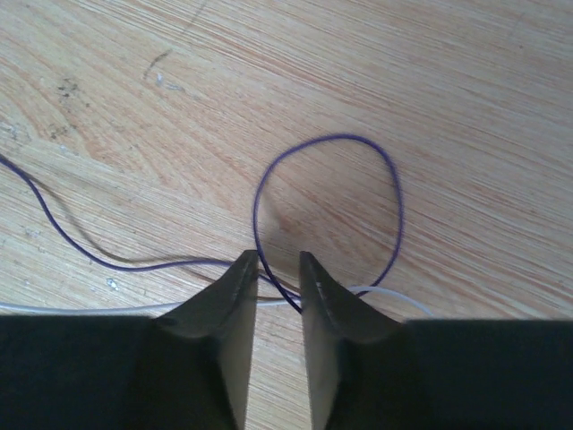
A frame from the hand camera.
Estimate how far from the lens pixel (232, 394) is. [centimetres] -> It's about 8.6 centimetres away.
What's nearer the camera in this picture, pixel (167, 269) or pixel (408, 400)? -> It looks like pixel (408, 400) is nearer.
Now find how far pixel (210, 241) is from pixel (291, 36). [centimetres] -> Straight line: 9.1 centimetres.
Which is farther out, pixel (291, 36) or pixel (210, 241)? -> Farther: pixel (210, 241)
